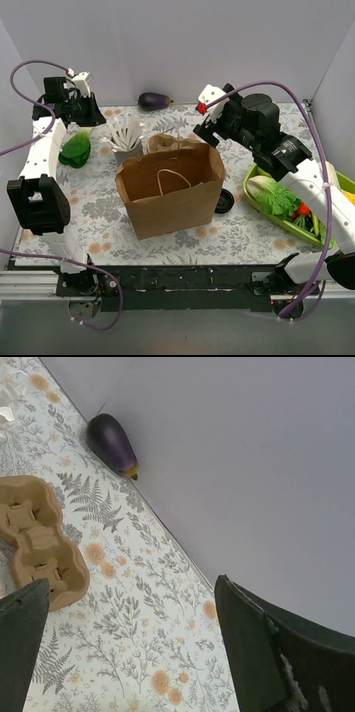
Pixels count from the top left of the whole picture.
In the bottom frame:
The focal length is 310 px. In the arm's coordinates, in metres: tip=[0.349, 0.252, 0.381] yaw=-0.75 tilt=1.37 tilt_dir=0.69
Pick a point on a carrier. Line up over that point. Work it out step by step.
Carrier: pixel (38, 539)
Going straight down, the gripper lands at: (1, 656)
Error right in the picture ≈ 0.011 m
Error up in the picture ≈ 0.158 m
Picture right, in the arm's axes = (cos(yaw), sin(yaw)) = (cos(-0.75), sin(-0.75)) = (0.732, -0.682)
Picture up, in the arm's axes = (-sin(yaw), cos(yaw)) = (0.682, 0.732)
Move = error right × picture right + error up × picture up = 0.011 × (0.732, -0.682) + 0.158 × (0.682, 0.732) = (0.116, 0.108) m
Target = tip + move = (0.349, 0.252) + (0.116, 0.108) = (0.465, 0.360) m
Length of the move = √(0.116² + 0.108²) = 0.158 m
Already lined up (within 0.02 m)? 0.158 ≥ 0.02, so no
